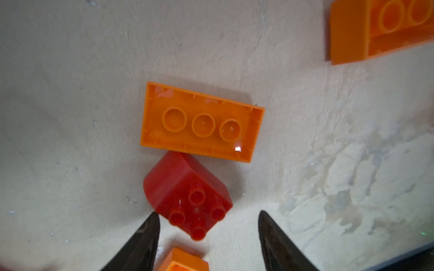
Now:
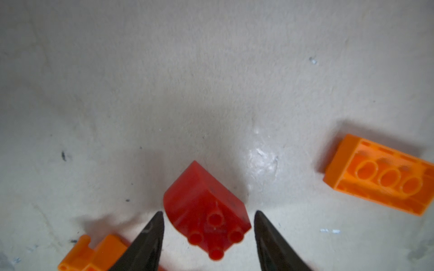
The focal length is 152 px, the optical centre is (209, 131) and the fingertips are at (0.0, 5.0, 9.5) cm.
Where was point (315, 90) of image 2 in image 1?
[108, 37]
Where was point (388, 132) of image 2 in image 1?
[209, 80]
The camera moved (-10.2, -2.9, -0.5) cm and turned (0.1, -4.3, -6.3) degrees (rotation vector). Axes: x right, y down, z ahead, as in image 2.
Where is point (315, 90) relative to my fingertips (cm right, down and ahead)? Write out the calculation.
Same point in image 1: (108, 37)
Lens distortion: small
With the camera's turn undone = (108, 37) rotated by (-0.1, 4.3, 6.3) degrees = (134, 32)
Parallax in x = 134 - 315 = -181 px
Pixels from centre = 134 - 209 = -75 px
Depth = (focal length * move right - pixels from centre * move ahead) / parallax = (152 * (-10.2) - (-75) * (-0.5)) / (-181) = (-1550.4 - 37.5) / (-181) = -1587.9 / (-181) = 8.8 cm
Right of the camera: about 6.1 cm
Down from the camera: about -2.2 cm
Offset = (right, down, depth) - fingertips = (6.1, -2.2, 8.8) - (0.0, 5.0, 9.5) = (6.1, -7.2, -0.7) cm
Between the fingers? no
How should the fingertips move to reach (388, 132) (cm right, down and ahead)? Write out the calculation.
Same point in image 1: (209, 80)
Lens distortion: small
With the camera's turn undone = (209, 80) rotated by (-0.1, 4.3, 6.3) degrees = (226, 81)
Parallax in x = 226 - 388 = -162 px
Pixels from centre = 226 - 209 = 17 px
Depth = (focal length * move right - pixels from centre * move ahead) / parallax = (152 * (-10.2) - 17 * (-0.5)) / (-162) = (-1550.4 - (-8.5)) / (-162) = -1541.9 / (-162) = 9.5 cm
Right of the camera = (x - centre x) * depth / focal length = (388 - 209) * 9.5 / 152 = 11.2 cm
Down from the camera = (y - centre y) * depth / focal length = (132 - 131) * 9.5 / 152 = 0.1 cm
Offset = (right, down, depth) - fingertips = (11.2, 0.1, 9.5) - (0.0, 5.0, 9.5) = (11.2, -4.9, 0.0) cm
Between the fingers? no
